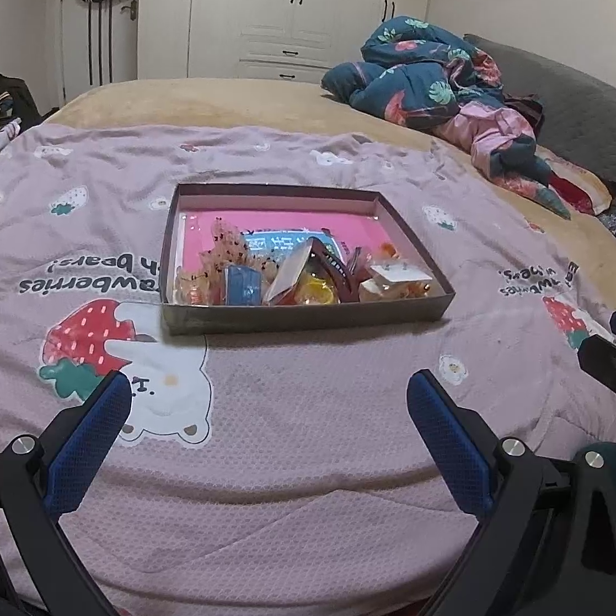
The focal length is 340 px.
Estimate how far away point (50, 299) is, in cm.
29.9
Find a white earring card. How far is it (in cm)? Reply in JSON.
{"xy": [397, 273], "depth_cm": 34.0}
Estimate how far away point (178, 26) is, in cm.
194.3
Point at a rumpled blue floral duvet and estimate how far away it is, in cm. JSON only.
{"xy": [433, 74], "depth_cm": 99.9}
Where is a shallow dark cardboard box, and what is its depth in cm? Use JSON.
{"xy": [301, 314], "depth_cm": 30.0}
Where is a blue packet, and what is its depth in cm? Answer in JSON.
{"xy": [244, 284], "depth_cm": 30.4}
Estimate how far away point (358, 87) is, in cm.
123.1
